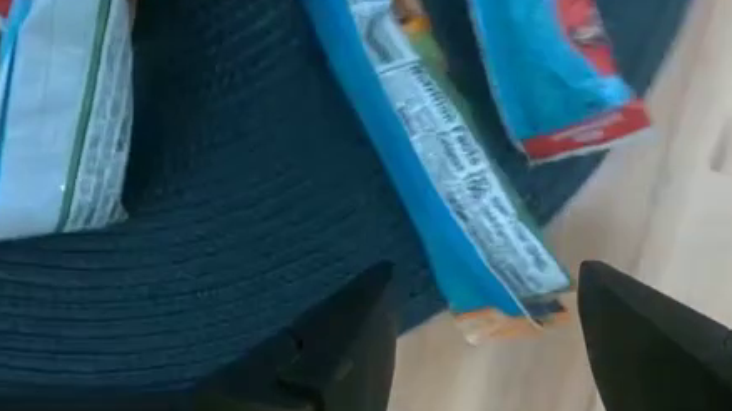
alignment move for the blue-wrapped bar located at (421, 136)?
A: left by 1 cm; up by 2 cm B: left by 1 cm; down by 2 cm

A

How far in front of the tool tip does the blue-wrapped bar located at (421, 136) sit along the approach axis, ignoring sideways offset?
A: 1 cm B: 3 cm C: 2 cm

B

